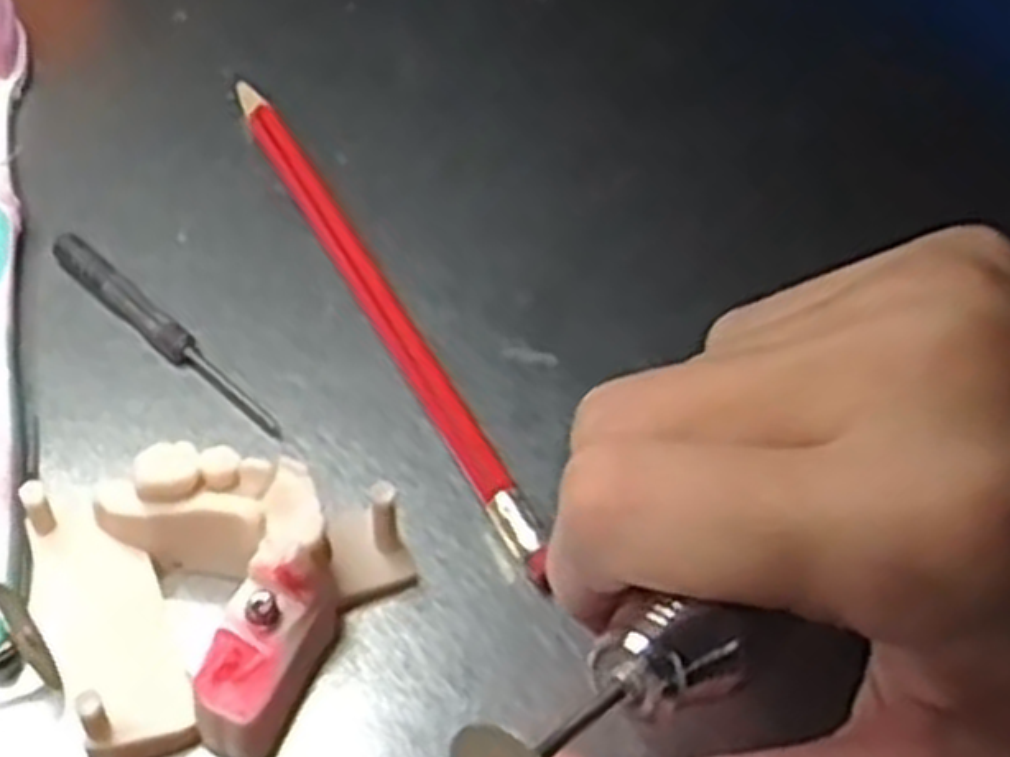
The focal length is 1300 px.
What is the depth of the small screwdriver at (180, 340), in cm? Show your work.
Edges: (54, 238), (285, 440)
True size across the view ≈ 6.6 cm
Size in the image = √((285 - 54)² + (440 - 238)²) = 307 px
Depth = focal length · true size / size in the image = 1300 · 6.6 / 307 = 27.9 cm
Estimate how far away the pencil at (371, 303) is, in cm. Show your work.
Edges: (237, 80), (546, 580)
True size across the view ≈ 12.7 cm
Size in the image = √((546 - 237)² + (580 - 80)²) = 588 px
Depth = focal length · true size / size in the image = 1300 · 12.7 / 588 = 28.1 cm
